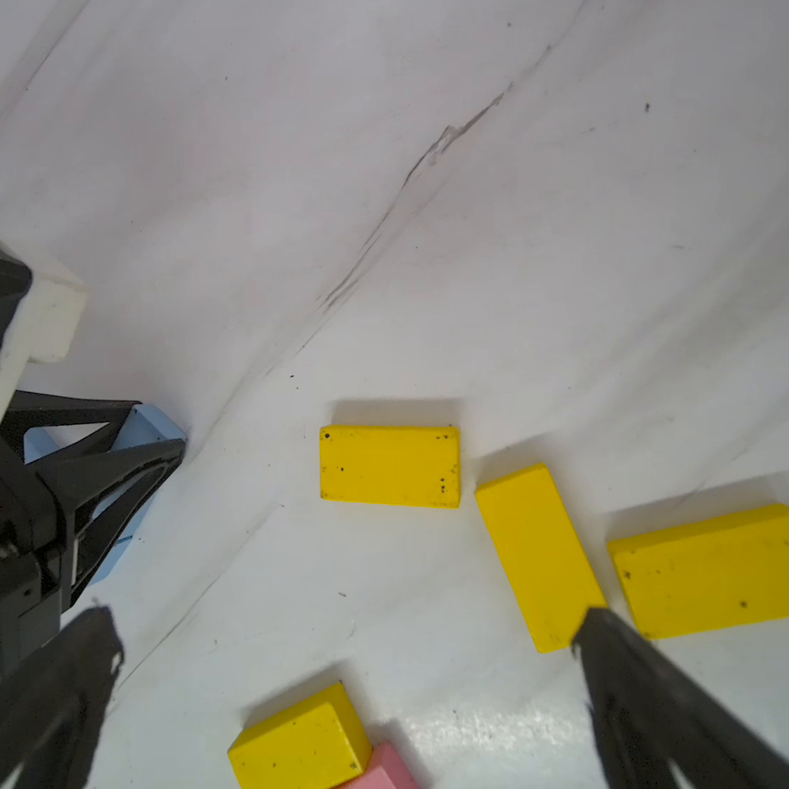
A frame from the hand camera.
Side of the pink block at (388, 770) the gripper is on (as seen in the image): left
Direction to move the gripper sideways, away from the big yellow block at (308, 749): right.
